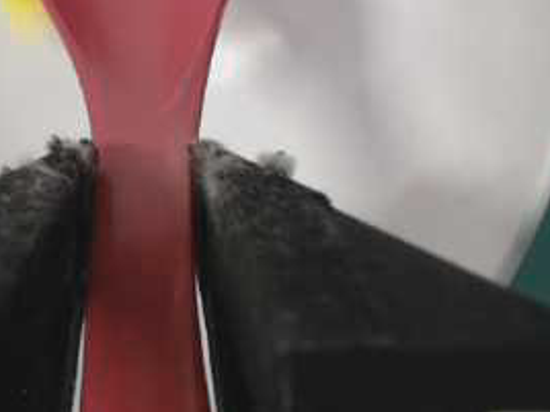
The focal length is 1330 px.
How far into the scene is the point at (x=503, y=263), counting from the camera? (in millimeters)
187 mm

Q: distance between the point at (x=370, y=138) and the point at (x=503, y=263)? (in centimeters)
4.4 cm

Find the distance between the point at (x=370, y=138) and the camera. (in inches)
8.8 in

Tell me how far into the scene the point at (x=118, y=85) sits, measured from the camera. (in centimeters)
16.9 cm

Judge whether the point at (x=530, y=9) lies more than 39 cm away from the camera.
No

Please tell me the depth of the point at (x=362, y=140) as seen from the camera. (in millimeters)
224 mm

